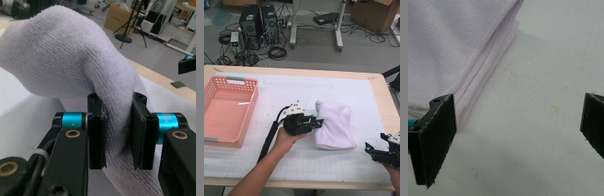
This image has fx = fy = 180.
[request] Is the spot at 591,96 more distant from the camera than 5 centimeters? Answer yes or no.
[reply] Yes
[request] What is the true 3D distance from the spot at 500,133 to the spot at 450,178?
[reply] 5.4 centimeters
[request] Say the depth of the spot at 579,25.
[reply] 28.5 centimeters
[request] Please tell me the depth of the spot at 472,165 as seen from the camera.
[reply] 14.1 centimeters
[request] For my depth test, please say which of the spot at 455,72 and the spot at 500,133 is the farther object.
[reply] The spot at 455,72
